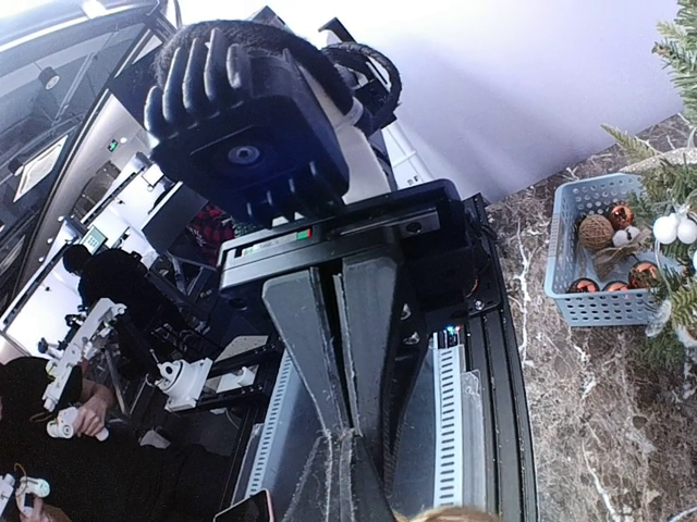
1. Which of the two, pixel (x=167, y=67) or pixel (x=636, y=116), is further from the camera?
pixel (x=636, y=116)
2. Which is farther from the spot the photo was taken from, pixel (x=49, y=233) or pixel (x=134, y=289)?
pixel (x=49, y=233)
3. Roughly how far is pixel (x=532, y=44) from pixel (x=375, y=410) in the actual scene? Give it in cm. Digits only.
68.0
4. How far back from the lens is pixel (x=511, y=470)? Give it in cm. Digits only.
35.3
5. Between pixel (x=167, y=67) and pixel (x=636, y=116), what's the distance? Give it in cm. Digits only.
81.5
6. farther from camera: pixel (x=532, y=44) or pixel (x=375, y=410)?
pixel (x=532, y=44)
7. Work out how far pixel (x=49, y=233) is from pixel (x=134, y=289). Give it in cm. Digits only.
295.5
